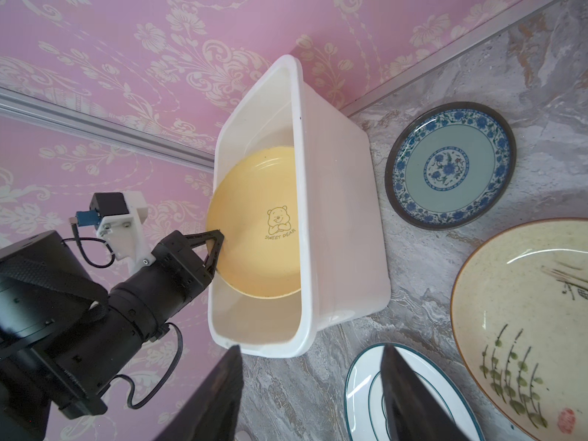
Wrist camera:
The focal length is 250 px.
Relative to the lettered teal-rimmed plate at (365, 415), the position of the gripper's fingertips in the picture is higher.
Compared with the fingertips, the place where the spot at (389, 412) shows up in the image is lower.
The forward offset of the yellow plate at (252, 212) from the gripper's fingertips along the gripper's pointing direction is 27.8 cm.
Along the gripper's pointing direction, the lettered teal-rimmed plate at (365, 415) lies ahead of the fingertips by 13.5 cm.
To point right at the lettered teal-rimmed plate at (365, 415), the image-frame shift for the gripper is down.
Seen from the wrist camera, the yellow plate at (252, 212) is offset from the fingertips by 8.7 cm left.
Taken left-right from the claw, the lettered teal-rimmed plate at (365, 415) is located 7.9 cm right.
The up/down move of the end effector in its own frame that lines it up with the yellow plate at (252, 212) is 7.3 cm down.
